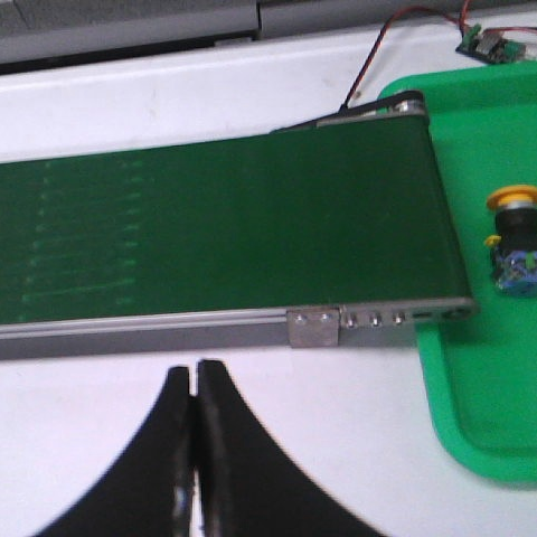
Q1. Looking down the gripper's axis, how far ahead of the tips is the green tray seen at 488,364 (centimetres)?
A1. 22.5

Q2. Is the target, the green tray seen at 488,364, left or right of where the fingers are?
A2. right

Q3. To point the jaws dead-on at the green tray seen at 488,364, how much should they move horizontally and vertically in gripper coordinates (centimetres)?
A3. right: 19.3 / down: 12.7

